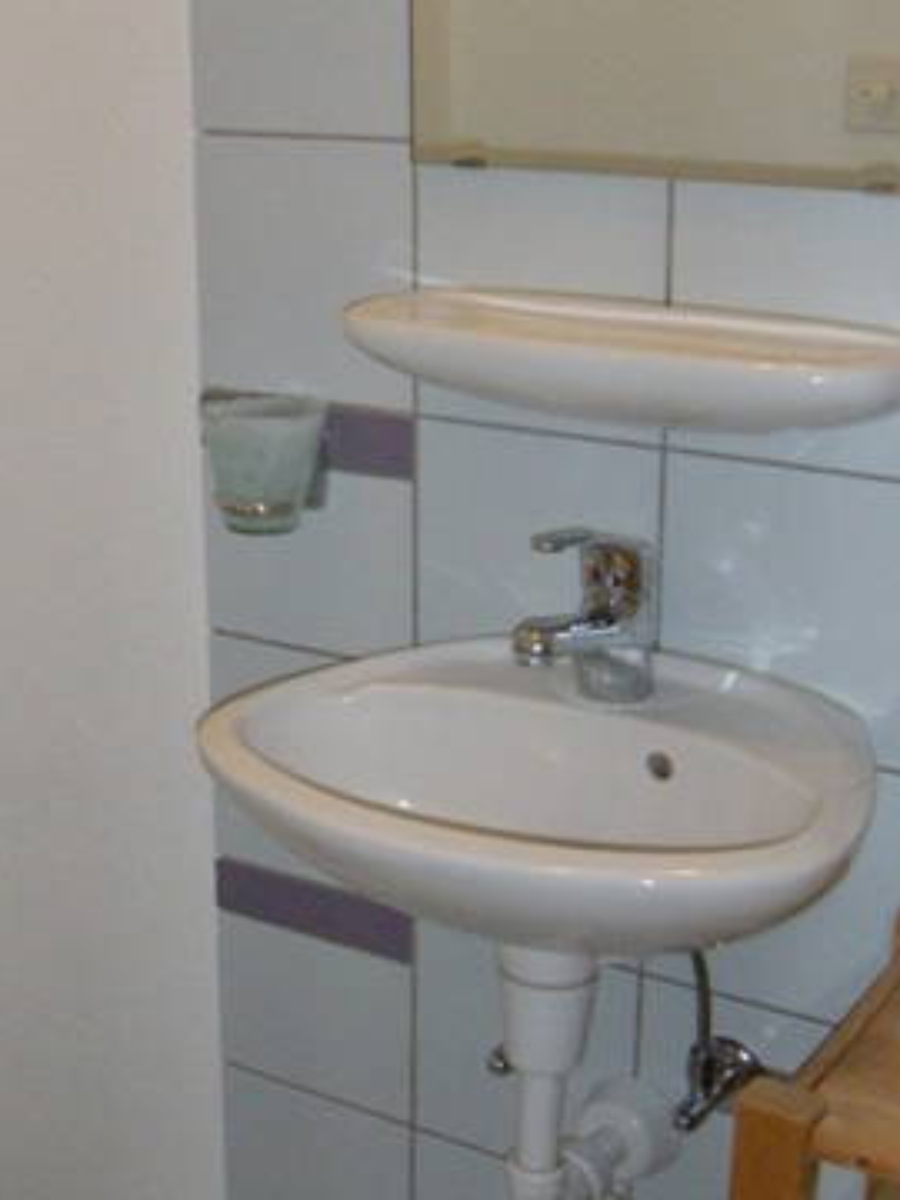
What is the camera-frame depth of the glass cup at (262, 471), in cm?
161.6
